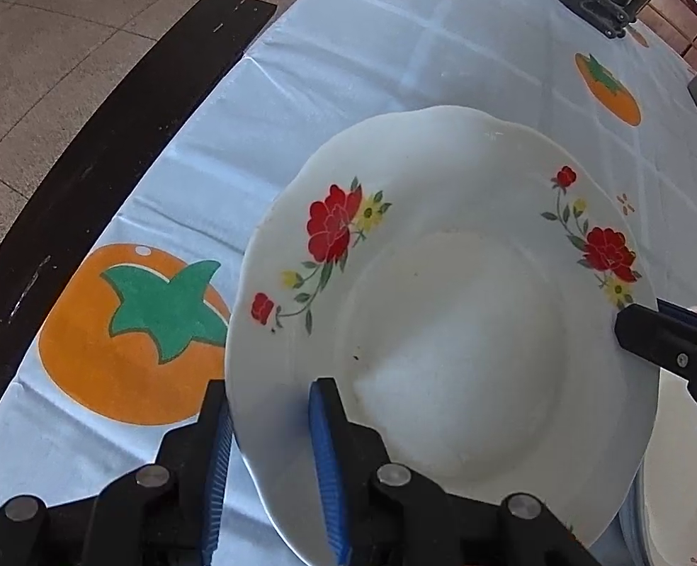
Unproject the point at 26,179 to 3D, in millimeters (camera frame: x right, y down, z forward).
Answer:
(-939, -315, 1005)

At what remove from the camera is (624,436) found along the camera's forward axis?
5.79 inches

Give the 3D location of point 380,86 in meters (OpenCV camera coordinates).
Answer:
(0.024, -0.122, 0.255)

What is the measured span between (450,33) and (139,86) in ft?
1.825

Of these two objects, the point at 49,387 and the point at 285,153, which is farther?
the point at 285,153

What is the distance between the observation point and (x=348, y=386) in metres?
0.144

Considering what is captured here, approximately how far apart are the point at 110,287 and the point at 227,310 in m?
0.054

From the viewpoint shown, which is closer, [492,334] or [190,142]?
[492,334]

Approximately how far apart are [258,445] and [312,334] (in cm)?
4.1

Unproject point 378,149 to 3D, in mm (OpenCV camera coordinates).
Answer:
(11, -45, 144)

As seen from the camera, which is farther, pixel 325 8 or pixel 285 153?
pixel 325 8

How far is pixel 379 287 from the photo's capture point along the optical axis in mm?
156

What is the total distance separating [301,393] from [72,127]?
4.572ft

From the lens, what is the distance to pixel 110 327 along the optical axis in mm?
164

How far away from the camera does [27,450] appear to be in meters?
0.134

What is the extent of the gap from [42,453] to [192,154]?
0.160 m

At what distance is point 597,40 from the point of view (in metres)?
0.397

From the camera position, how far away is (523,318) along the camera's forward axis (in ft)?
0.554

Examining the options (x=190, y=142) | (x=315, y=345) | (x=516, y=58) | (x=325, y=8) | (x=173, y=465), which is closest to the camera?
(x=173, y=465)

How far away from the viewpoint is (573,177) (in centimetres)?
16.2

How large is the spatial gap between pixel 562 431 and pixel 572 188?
3.85 inches

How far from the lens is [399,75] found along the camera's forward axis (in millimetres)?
264

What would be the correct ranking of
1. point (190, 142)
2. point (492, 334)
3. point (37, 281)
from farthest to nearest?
1. point (37, 281)
2. point (190, 142)
3. point (492, 334)
